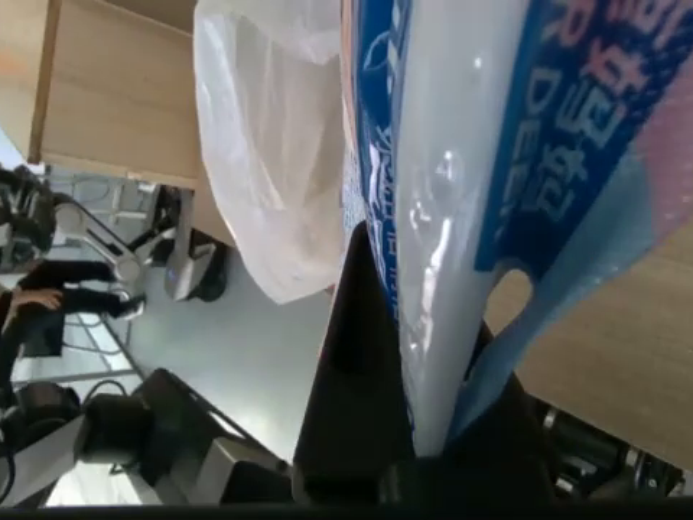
Does the surface at (165, 70) appear deeper in the image than the surface at (370, 373)?
1: No 2: Yes
-> 2
Does the surface at (186, 273) appear deeper in the image than the surface at (503, 426)?
1: No 2: Yes
-> 2
Does the surface at (7, 497) appear deeper in the image than the surface at (630, 305)?
1: No 2: Yes
-> 2
Not the pixel distance, the real one: how far is the surface at (370, 373) from the surface at (630, 305)?
1: 29.6 centimetres 2: 56.0 centimetres 3: 106.1 centimetres 4: 200.8 centimetres
-> 1
How far into the scene is the surface at (198, 256), counting from the camera?
1: 615.7 centimetres 2: 202.2 centimetres 3: 293.1 centimetres 4: 424.8 centimetres
-> 2
